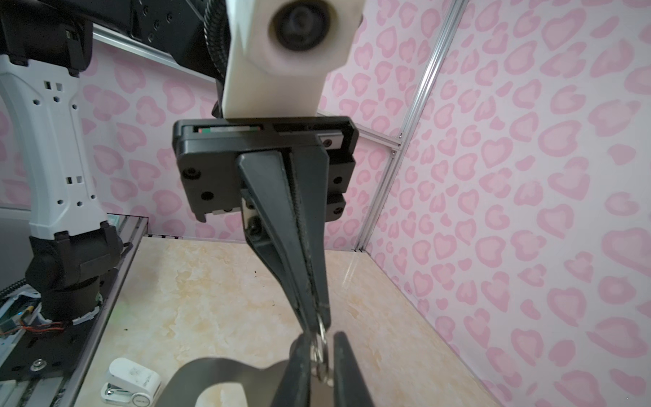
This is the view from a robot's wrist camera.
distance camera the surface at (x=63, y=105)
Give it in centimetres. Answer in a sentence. The depth at the surface at (x=63, y=105) is 28.4 cm.
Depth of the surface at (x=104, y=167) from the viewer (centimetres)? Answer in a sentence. Judging by eye, the surface at (x=104, y=167) is 58.3 cm from the camera.
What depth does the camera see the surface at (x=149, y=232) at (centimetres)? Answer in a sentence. The surface at (x=149, y=232) sits 67.6 cm from the camera.
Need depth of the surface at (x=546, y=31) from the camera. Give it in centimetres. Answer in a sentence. The distance from the camera to the surface at (x=546, y=31) is 57.3 cm.
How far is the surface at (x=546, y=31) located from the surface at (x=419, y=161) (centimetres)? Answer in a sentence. From the surface at (x=546, y=31) to the surface at (x=419, y=161) it is 39.5 cm.
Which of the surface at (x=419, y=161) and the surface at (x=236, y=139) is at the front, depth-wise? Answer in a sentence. Looking at the surface at (x=419, y=161) and the surface at (x=236, y=139), what sits nearer the lens is the surface at (x=236, y=139).
